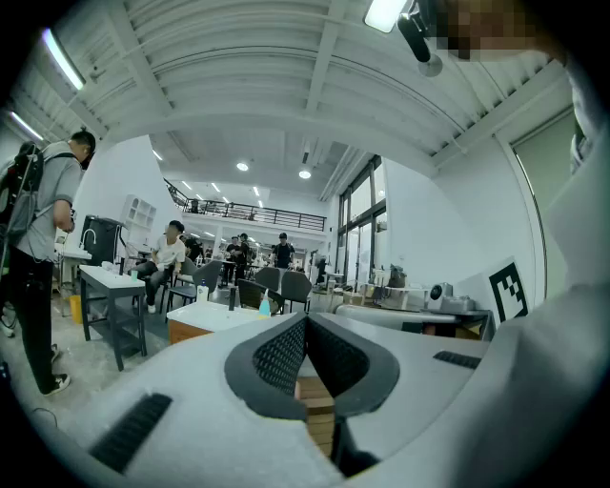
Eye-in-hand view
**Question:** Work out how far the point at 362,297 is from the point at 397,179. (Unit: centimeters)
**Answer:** 247.6 centimeters

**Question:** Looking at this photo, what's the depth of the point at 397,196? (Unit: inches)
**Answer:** 100.0 inches

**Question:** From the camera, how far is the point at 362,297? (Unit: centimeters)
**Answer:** 234.2 centimeters

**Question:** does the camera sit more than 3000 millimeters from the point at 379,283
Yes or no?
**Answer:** no

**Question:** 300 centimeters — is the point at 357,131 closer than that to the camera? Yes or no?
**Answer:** yes

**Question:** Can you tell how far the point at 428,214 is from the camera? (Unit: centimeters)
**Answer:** 181.2 centimeters

